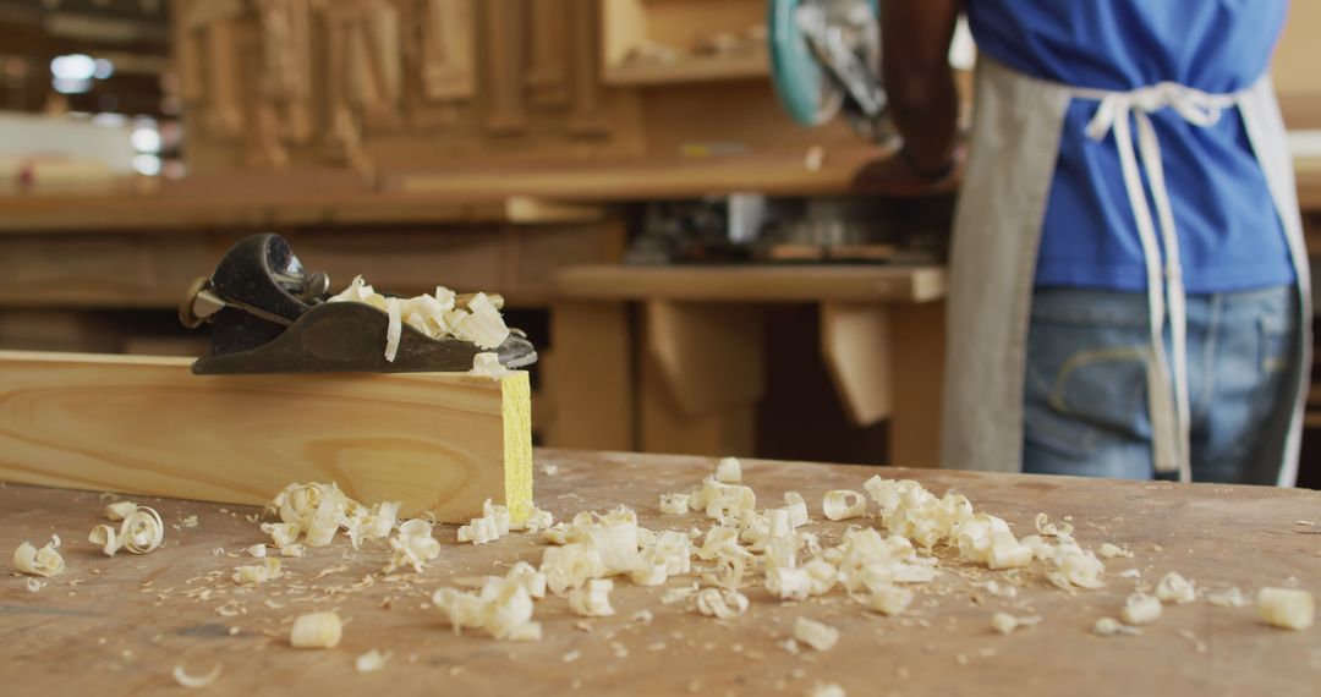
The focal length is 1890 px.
size check: the apron bow knot at (1152,245) or the wooden board at (755,283), which wins? -> the wooden board
More than 1 metre wide: is that true of the apron at (1018,241)? Reply YES or NO. -> NO
For this image, determine the depth of the apron at (1018,241). I need it in m. No need to be exact. -> approximately 2.5 metres
For my depth test, please say which of the apron bow knot at (1152,245) and the wooden board at (755,283) is the farther object. -> the wooden board
How much distance lies between the wooden board at (755,283) and the apron at (1018,241), point to point? I need it in m. No need to be exact. -> approximately 0.6 metres
